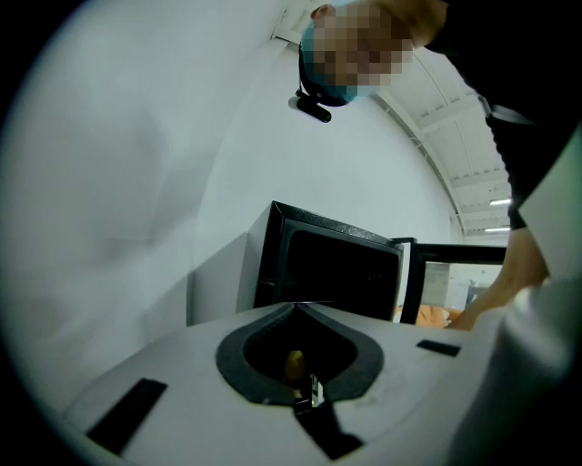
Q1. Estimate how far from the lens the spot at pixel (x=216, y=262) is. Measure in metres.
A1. The camera is separated from the spot at pixel (x=216, y=262) by 0.409 m.

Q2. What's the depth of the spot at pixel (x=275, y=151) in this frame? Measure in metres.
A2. The spot at pixel (x=275, y=151) is at a depth of 0.512 m.

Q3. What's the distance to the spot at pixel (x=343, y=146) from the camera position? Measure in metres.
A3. The depth at the spot at pixel (x=343, y=146) is 0.680 m.

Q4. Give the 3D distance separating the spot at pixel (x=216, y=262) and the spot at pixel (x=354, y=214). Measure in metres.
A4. The actual distance between the spot at pixel (x=216, y=262) and the spot at pixel (x=354, y=214) is close to 0.651 m.

